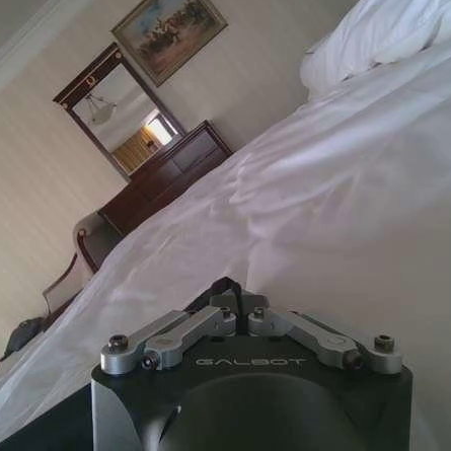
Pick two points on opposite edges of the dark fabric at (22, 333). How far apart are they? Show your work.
Actual size ≈ 44.3 cm
Opposite edges: (5, 349), (41, 317)
Size in the image = √((41 - 5)² + (349 - 317)²) = 48 px
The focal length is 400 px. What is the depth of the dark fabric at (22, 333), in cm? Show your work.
Distance = focal length · actual size / size in the image = 400 · 44.3 / 48 = 369.2 cm
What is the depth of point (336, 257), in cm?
24.9
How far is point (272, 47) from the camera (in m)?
3.329
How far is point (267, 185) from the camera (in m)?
0.573
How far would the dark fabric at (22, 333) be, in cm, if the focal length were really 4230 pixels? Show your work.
Distance = focal length · actual size / size in the image = 4230 · 44.3 / 48 = 3903.9 cm
